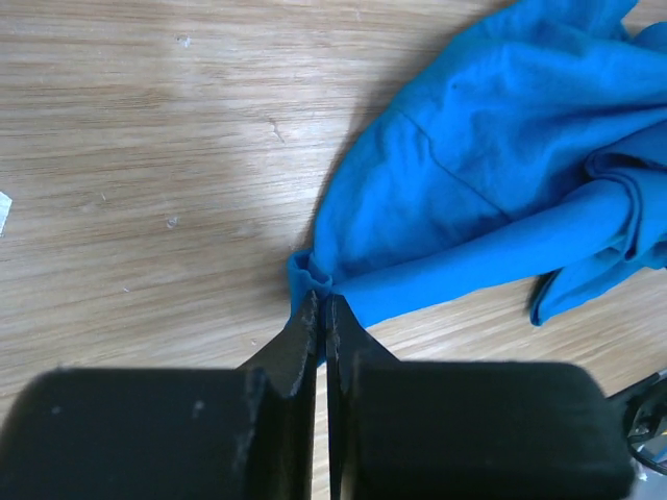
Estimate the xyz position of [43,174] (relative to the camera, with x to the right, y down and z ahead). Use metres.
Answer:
(-0.081, -0.022, 0.113)

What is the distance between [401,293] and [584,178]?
0.11 m

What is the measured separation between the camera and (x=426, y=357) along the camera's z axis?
21.9 cm

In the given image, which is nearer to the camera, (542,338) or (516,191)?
(516,191)

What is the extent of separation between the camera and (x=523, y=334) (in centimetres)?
25.4

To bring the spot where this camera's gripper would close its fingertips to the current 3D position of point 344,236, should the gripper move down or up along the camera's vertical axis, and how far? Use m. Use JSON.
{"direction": "up", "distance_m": 0.024}

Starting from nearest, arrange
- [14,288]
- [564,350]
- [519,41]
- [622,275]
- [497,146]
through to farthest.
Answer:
[14,288]
[519,41]
[497,146]
[622,275]
[564,350]

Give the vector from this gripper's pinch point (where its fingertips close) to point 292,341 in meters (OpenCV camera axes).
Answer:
(-0.007, 0.003, -0.051)

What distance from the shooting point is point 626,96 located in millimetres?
160

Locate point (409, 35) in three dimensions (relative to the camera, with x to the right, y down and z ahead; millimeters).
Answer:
(27, -78, 147)

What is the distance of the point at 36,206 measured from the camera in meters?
0.12

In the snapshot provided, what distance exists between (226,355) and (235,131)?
86 mm

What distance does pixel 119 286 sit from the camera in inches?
5.26

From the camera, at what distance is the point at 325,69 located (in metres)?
0.14

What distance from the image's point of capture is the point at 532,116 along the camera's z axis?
0.544 ft

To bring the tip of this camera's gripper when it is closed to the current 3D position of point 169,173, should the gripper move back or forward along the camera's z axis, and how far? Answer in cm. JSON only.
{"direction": "back", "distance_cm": 2.2}

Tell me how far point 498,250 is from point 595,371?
234 mm

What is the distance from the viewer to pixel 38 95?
0.349 feet

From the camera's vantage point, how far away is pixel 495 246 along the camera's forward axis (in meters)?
0.16

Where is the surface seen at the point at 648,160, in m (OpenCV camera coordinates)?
(0.134, -0.039, 0.172)

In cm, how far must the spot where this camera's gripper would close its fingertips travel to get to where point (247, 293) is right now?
3.1

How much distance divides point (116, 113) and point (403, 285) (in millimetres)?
113

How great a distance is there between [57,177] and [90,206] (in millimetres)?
11

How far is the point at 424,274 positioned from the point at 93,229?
0.381 feet

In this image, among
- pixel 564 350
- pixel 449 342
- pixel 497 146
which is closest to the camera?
pixel 497 146

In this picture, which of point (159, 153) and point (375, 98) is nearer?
point (159, 153)

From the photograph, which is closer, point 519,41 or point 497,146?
point 519,41
